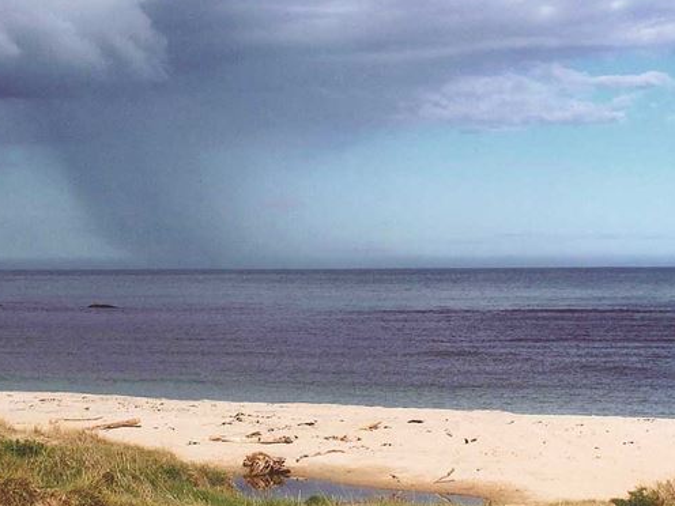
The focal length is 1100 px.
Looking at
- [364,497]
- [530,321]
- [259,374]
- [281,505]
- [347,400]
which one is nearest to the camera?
[281,505]

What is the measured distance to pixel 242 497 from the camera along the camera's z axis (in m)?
13.7

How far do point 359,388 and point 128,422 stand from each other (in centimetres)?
1258

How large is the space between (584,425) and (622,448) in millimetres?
3119

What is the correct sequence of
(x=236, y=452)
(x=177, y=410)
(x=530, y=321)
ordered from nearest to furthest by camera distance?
(x=236, y=452) → (x=177, y=410) → (x=530, y=321)

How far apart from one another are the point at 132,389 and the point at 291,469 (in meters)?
16.5

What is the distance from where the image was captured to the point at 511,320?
248ft

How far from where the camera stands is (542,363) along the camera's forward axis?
42247 millimetres

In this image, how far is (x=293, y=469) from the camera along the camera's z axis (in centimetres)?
1784

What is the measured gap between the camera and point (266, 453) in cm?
1841

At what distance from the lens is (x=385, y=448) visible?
2003 centimetres

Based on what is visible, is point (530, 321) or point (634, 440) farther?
point (530, 321)

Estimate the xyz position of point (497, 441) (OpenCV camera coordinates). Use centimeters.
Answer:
(301, 353, 2066)

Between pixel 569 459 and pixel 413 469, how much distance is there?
2761mm

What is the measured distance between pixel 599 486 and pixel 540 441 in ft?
13.7

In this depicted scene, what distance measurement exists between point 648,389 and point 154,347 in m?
25.1

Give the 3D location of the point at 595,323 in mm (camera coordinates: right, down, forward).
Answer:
(16595, 4507, 70183)

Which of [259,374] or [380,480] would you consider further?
[259,374]

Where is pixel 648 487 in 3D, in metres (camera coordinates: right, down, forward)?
(3.85, 2.90, 13.58)

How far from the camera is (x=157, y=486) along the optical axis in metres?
12.8

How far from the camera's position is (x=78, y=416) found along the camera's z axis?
2412cm

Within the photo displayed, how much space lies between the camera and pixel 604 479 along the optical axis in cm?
1681

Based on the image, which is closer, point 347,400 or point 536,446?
point 536,446
